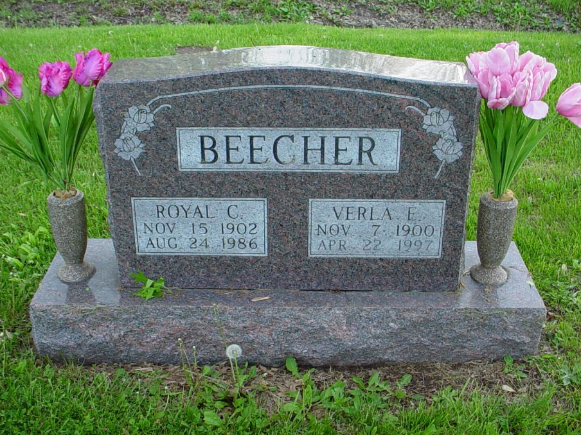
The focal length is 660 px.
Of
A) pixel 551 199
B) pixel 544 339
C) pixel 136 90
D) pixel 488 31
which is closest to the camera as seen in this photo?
pixel 136 90

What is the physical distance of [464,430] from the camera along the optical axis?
2.66 meters

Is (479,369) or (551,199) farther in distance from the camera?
(551,199)

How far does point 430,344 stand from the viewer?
120 inches

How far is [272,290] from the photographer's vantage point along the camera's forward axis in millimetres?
3099

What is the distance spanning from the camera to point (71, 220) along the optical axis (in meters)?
3.03

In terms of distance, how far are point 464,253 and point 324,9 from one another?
6053 mm

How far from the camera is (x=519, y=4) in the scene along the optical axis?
8501 mm

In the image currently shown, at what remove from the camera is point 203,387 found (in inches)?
116

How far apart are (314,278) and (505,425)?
103 centimetres

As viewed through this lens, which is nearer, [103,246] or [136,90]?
[136,90]

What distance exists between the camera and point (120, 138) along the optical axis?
110 inches

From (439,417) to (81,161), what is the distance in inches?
133

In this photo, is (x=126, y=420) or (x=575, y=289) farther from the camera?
(x=575, y=289)

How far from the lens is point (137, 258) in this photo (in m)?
3.05

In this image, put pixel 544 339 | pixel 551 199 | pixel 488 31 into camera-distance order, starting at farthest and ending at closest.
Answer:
1. pixel 488 31
2. pixel 551 199
3. pixel 544 339

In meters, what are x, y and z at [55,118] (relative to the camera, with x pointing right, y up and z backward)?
(-1.10, 0.46, -3.07)

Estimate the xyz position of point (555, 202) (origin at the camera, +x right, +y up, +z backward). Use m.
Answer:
(1.75, 0.10, -4.33)

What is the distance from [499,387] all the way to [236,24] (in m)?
6.19

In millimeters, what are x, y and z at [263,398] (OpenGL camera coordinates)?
(-121, -800, -2901)

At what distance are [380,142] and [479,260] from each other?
0.97 meters

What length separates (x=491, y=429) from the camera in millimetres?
2641

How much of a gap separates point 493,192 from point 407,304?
2.20 feet
